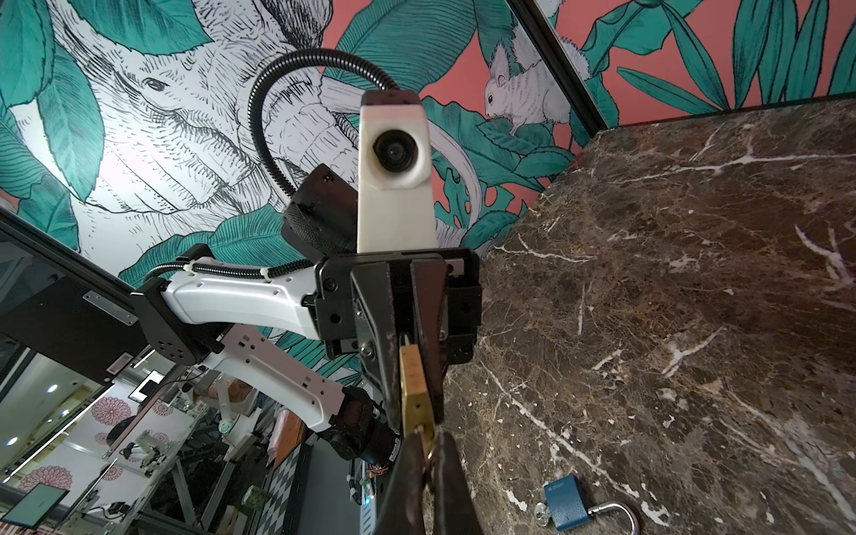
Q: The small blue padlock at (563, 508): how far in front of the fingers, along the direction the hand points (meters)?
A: About 0.102 meters
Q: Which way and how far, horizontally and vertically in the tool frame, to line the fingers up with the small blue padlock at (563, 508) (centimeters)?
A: Right: 13.7 centimeters / down: 23.0 centimeters
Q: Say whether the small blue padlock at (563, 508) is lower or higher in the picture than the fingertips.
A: Lower
